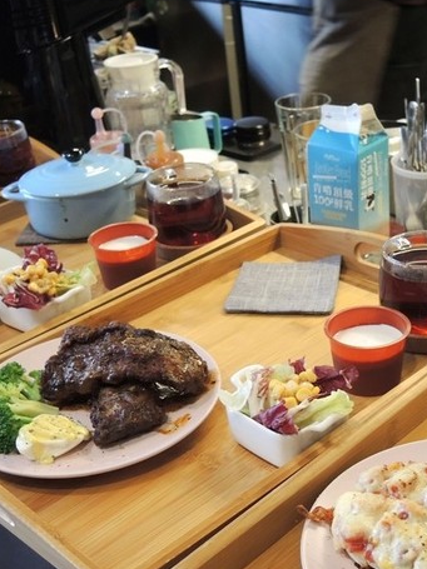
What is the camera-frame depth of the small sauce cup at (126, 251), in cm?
88.6
